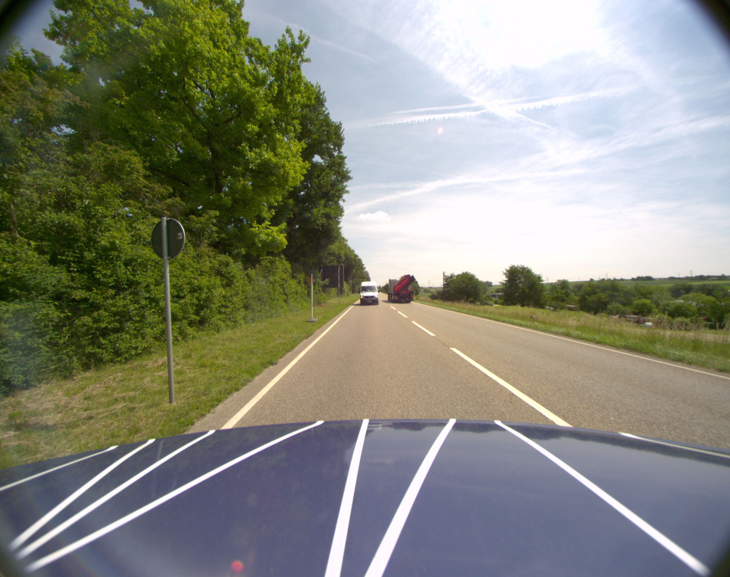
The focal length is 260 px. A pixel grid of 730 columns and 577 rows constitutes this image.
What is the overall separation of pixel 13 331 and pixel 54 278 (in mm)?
943

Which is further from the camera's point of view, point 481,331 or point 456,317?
point 456,317

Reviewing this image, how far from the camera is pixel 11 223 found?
3.94 metres

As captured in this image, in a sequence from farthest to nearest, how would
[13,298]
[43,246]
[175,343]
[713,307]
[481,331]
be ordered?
[713,307], [481,331], [175,343], [43,246], [13,298]

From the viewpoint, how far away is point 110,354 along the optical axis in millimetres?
5137

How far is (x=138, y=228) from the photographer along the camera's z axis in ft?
20.9

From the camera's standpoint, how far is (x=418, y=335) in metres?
9.08

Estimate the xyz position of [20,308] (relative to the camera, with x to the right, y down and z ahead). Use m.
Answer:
(-5.21, 0.26, 3.86)

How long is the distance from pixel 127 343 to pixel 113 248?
6.54 feet

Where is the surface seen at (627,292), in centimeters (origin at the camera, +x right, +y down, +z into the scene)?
(7711, 35, 7577)

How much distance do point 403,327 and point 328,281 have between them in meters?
19.2

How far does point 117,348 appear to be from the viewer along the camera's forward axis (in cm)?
522

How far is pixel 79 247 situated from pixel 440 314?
1661 cm

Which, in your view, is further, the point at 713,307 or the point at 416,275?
the point at 713,307

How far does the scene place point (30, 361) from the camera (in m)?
4.07

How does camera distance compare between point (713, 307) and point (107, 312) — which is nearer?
point (107, 312)

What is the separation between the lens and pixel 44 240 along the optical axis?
4772mm

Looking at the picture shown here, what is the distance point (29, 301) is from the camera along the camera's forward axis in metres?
3.95

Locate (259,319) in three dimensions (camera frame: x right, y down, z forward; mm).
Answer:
(-4990, 1322, 11977)

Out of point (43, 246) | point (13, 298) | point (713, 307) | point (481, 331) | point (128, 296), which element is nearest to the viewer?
point (13, 298)

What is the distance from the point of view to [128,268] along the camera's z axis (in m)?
5.53

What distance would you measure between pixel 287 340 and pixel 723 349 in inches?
479

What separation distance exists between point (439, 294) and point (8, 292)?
80.4m
